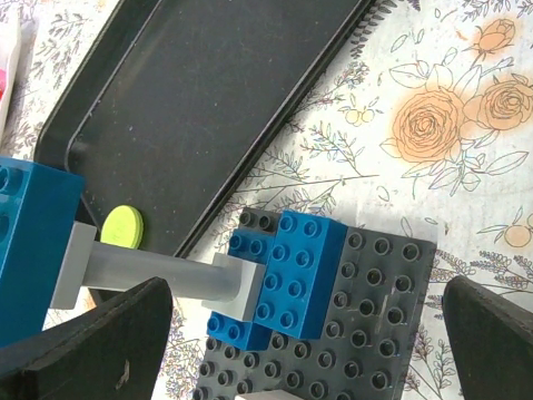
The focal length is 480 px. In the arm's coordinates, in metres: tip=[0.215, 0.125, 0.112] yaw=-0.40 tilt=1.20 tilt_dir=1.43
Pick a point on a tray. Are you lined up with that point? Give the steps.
Tray: pixel (227, 30)
Going straight down, the gripper lands at: (433, 310)
Gap right in the picture: about -0.147 m
Gap up in the picture: about 0.218 m
Picture right, in the arm's axes = (cos(yaw), sin(yaw)) = (cos(-0.40), sin(-0.40)) = (0.921, -0.389)
Picture up, in the arm's axes = (-sin(yaw), cos(yaw)) = (0.389, 0.921)
Move = gap right * picture right + gap up * picture up = -0.147 * (0.921, -0.389) + 0.218 * (0.389, 0.921) = (-0.051, 0.258) m
Goal = tip + move = (0.215, 0.125) + (-0.051, 0.258) = (0.164, 0.383) m
Length of the move = sqrt((-0.051)^2 + 0.258^2) = 0.263 m
Lined up (within 0.02 m)? 0.263 >= 0.02, so no
